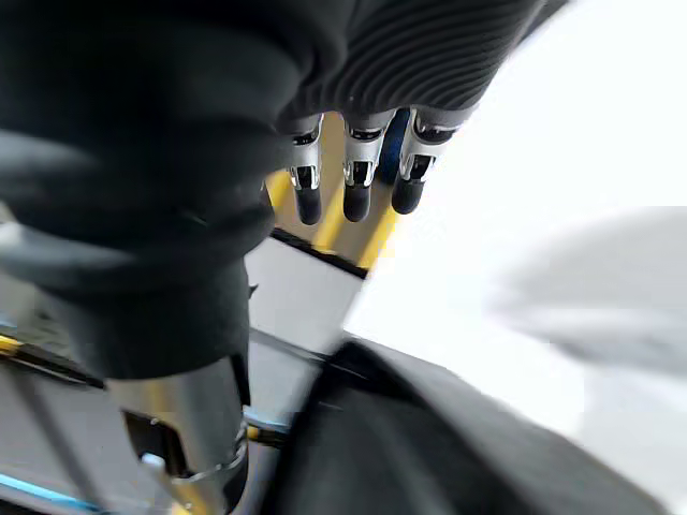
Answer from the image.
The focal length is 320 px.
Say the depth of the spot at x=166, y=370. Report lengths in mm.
It's about 65 mm away.
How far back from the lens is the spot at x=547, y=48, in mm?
I'd estimate 127 mm.
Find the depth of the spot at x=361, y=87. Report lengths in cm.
Looks like 6.6 cm.
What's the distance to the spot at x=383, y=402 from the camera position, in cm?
Depth: 9.8 cm.
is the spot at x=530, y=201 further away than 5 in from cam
No.
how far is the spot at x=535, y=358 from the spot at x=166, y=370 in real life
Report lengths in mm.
~84 mm
